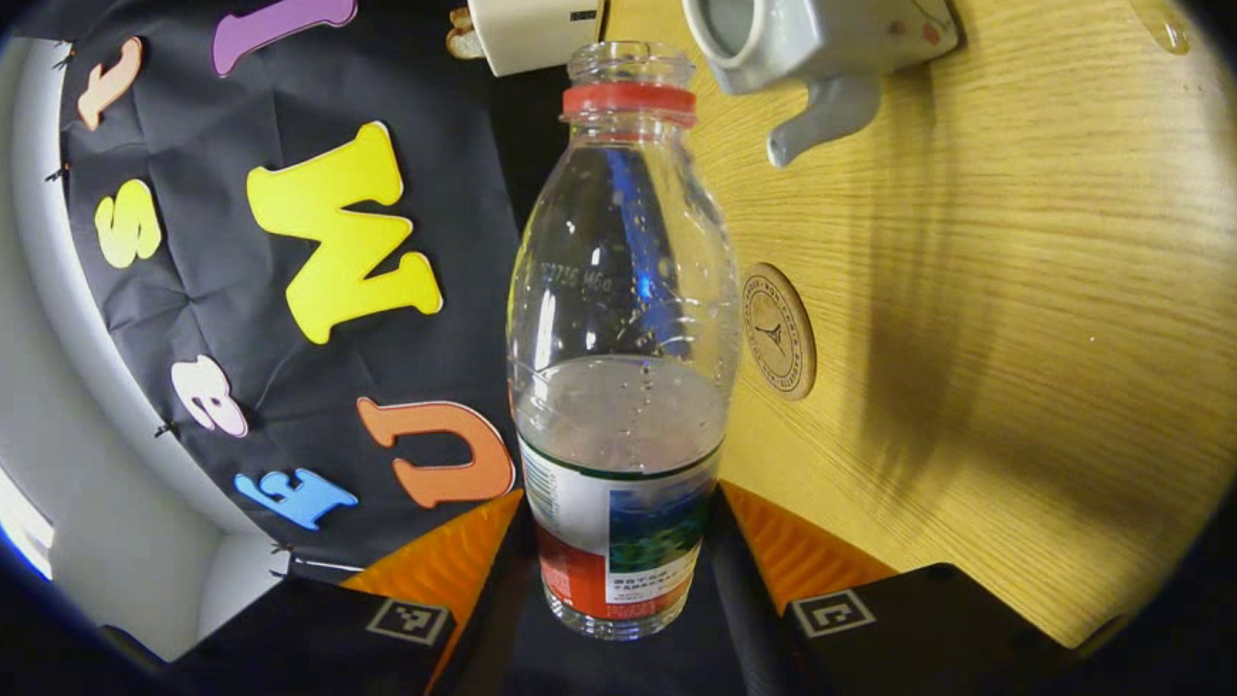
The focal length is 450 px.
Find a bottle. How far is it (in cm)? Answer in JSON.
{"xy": [624, 323], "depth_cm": 9.3}
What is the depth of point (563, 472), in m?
0.102
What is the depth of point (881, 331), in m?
0.192
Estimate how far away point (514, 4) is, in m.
0.367
